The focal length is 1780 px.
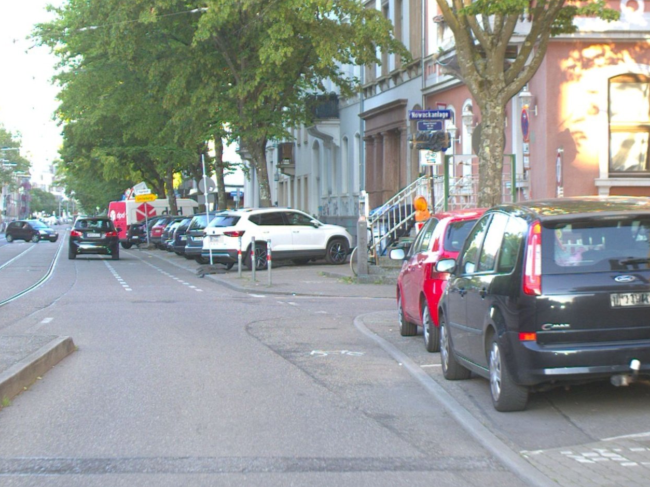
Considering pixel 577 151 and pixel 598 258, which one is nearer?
pixel 598 258

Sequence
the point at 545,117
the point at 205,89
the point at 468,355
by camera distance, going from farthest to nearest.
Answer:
the point at 205,89 > the point at 545,117 > the point at 468,355

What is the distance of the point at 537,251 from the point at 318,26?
3293cm

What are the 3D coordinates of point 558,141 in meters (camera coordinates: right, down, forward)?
(4.59, -2.00, 34.96)

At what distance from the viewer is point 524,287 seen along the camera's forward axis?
42.8 feet

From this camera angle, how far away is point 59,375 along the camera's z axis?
1636 centimetres

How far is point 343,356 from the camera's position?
19.0 metres

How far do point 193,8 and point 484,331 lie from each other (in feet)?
133

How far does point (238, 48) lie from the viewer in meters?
50.1

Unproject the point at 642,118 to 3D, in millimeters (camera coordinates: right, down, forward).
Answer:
(6272, -2451, 35113)

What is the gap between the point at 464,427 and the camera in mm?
12957

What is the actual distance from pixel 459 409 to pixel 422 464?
3.14 meters

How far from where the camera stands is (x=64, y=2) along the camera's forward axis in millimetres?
73003

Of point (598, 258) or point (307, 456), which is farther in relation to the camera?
point (598, 258)

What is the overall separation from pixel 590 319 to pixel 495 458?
79.2 inches

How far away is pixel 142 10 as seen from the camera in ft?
150

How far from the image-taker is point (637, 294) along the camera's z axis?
41.8 ft

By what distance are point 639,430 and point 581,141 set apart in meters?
23.0

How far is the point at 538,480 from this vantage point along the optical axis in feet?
33.4

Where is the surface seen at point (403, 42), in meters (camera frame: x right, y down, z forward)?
(2.07, -5.30, 47.05)

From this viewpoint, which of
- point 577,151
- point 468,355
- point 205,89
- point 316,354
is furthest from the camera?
point 205,89

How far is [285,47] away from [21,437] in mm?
32910

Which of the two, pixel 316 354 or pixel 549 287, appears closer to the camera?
pixel 549 287
